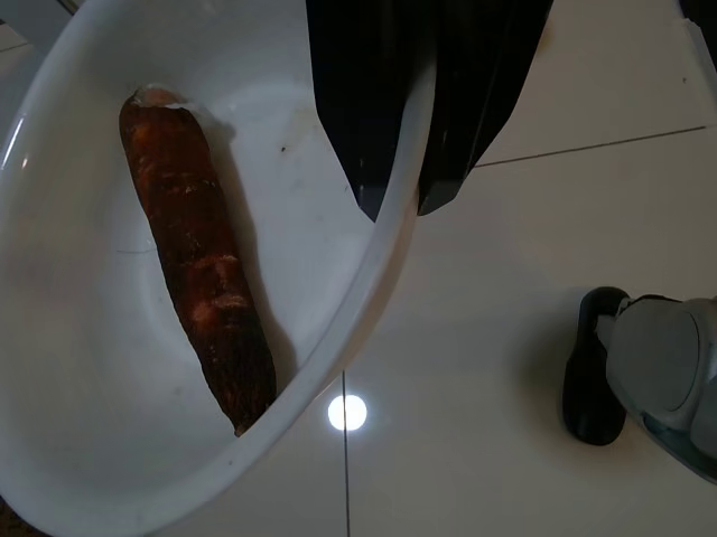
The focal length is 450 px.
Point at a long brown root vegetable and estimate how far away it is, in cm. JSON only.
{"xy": [197, 269], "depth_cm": 12.5}
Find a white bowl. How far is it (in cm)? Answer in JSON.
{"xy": [100, 425], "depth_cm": 13.6}
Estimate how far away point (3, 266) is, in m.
0.157
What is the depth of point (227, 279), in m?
0.124
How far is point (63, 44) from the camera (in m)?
0.167
